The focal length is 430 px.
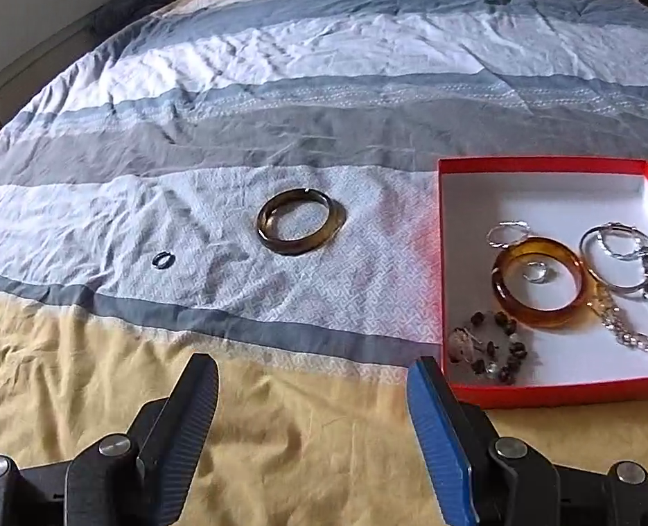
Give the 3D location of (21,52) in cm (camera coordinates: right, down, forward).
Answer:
(-126.1, -87.7, 129.1)

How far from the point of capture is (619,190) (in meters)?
0.324

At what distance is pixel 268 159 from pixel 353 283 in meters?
0.197

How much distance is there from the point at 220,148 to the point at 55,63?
5.363 ft

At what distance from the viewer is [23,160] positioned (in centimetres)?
65.0

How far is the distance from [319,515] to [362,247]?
0.212m

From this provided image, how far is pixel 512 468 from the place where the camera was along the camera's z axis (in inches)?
2.79

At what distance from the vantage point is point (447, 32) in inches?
26.62

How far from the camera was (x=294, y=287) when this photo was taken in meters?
0.340

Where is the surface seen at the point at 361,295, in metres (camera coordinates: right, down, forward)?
(0.028, 0.025, 0.324)

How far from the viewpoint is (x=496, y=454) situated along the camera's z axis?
0.246ft

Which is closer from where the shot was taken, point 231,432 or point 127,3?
point 231,432

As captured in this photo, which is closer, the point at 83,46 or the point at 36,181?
the point at 36,181

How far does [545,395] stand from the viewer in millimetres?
216

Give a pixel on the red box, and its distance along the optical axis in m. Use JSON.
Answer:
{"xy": [601, 393], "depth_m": 0.207}

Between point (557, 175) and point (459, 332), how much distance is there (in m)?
0.180

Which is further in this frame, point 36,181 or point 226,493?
point 36,181

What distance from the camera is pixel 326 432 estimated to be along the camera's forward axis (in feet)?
0.832
